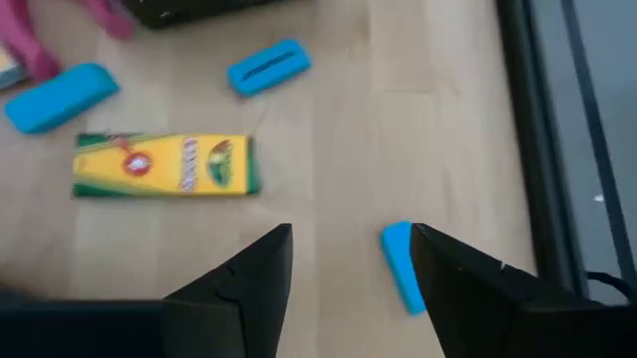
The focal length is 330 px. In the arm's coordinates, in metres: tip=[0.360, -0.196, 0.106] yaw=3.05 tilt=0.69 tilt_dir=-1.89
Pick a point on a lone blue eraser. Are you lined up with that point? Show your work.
Lone blue eraser: at (400, 264)
Where the gripper would land if lowered vertically: (308, 258)
Offset right in the picture ≈ 0.059 m
Offset up in the picture ≈ -0.004 m
Picture right, in the arm's axes = (cos(yaw), sin(yaw)) = (cos(3.05), sin(3.05)) = (-0.996, 0.091)
Picture up, in the arm's axes = (-sin(yaw), cos(yaw)) = (-0.091, -0.996)
Move = offset right × picture right + offset up × picture up = 0.059 × (-0.996, 0.091) + (-0.004) × (-0.091, -0.996) = (-0.058, 0.009) m
Goal = tip + move = (0.360, -0.196) + (-0.058, 0.009) = (0.302, -0.187) m
Length of the move = √((-0.058)² + 0.009²) = 0.059 m
Lined up (within 0.02 m)? 0.059 ≥ 0.02, so no
